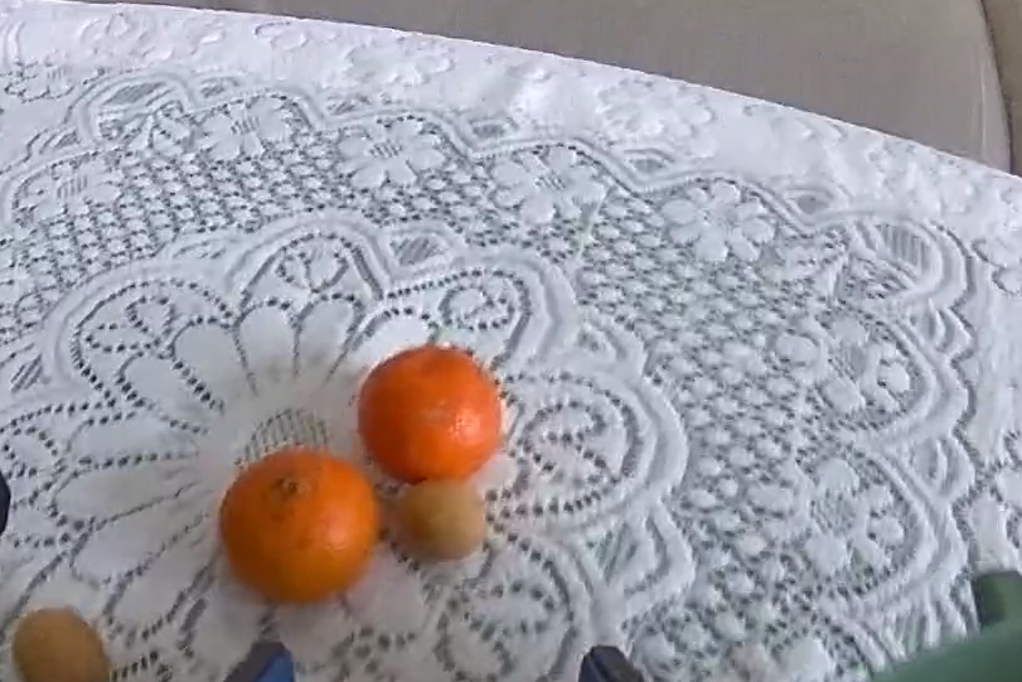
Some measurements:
Prompt: Judging by the image, how wide do you think the small brown fruit @ (441,517) is (cm)? Format: JSON
Response: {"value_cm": 3}

Prompt: Along the viewing direction, how far away is the small brown fruit @ (441,517) (cm)? Format: JSON
Response: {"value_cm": 27}

